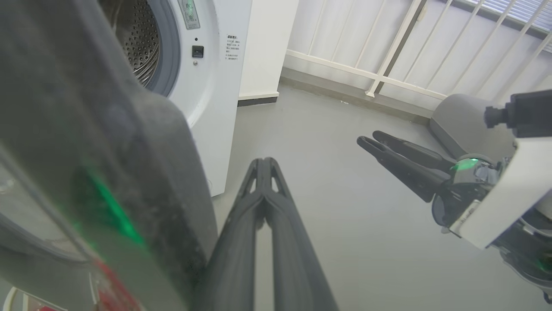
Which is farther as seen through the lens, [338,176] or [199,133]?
[338,176]

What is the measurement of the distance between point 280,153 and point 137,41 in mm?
706

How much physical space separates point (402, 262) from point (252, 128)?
840 mm

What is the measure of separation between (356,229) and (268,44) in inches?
39.36

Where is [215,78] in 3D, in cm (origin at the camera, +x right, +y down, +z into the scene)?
(-12.7, -15.4, 45.4)

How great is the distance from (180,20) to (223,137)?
284 millimetres

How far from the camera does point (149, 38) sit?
0.372 metres

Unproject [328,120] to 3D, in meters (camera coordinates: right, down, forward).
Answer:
(0.344, -0.185, 1.337)

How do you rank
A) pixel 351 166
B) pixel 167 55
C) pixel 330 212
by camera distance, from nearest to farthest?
pixel 167 55 < pixel 330 212 < pixel 351 166

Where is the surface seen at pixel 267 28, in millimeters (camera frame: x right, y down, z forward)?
(-36, -631, 1084)

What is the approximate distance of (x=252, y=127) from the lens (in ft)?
3.632

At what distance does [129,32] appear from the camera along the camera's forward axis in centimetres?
36.0

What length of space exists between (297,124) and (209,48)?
85.9 cm

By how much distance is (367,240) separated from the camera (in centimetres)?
72.3

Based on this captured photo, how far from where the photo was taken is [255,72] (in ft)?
3.989

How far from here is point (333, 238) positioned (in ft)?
2.294

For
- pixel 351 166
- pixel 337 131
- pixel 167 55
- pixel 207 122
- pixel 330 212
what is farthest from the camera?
pixel 337 131

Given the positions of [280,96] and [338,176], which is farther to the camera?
[280,96]

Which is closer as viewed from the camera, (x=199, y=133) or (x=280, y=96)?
(x=199, y=133)

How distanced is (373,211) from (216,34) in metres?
0.809

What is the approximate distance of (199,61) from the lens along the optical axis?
42.5 cm

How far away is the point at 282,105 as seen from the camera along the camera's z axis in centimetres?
137.3

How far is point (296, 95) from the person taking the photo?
1537 mm
